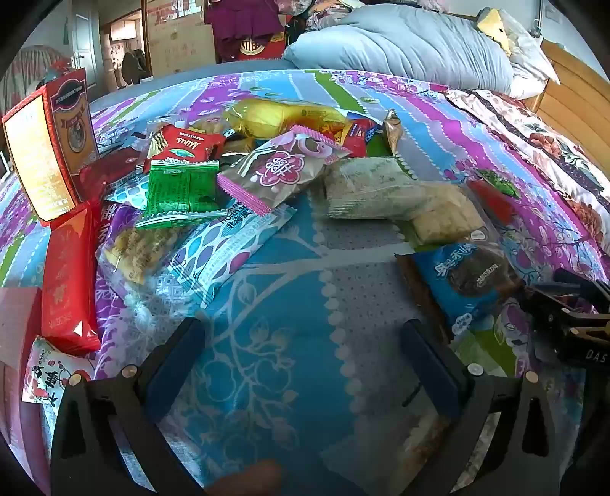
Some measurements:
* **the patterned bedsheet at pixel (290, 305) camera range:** 109 mm
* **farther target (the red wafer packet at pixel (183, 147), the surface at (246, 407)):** the red wafer packet at pixel (183, 147)
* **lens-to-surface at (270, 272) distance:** 118 mm
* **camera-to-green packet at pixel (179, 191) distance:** 119 mm
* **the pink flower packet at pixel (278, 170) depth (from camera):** 128 mm
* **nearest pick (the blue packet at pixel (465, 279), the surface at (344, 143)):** the blue packet at pixel (465, 279)
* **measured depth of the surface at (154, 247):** 113 mm
